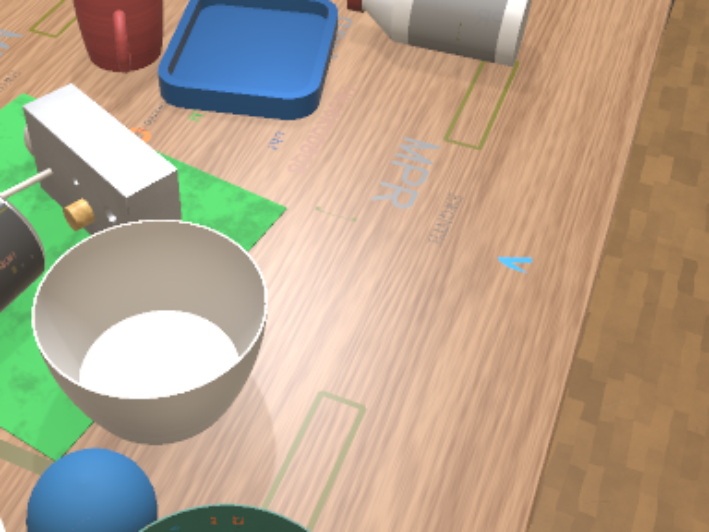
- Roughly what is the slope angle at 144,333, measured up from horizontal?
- about 0°
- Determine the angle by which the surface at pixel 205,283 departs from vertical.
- about 17°
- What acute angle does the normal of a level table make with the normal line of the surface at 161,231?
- about 85°
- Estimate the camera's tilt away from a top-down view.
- about 43°
